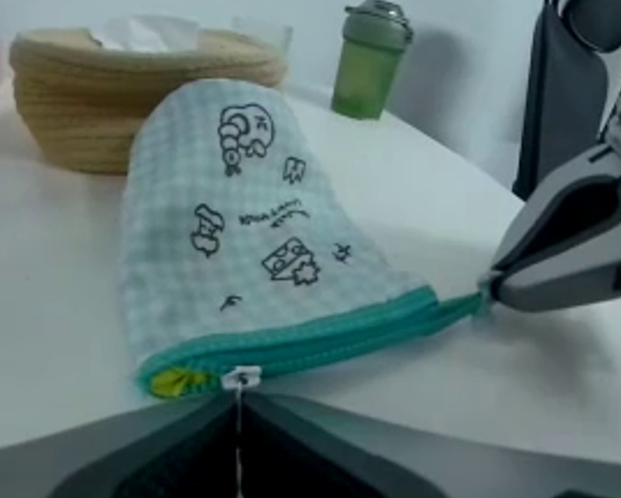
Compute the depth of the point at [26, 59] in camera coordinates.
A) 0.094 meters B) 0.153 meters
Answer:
B
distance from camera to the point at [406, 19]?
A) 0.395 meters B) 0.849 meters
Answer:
A
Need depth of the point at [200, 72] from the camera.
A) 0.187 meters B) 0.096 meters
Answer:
A
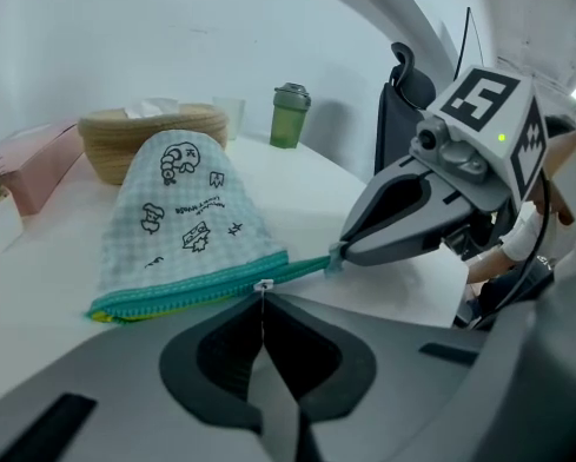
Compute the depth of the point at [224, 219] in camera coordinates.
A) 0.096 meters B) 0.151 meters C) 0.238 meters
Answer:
B
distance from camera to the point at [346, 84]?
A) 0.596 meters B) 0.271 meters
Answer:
A
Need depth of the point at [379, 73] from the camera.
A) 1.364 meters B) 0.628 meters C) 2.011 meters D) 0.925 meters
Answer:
B
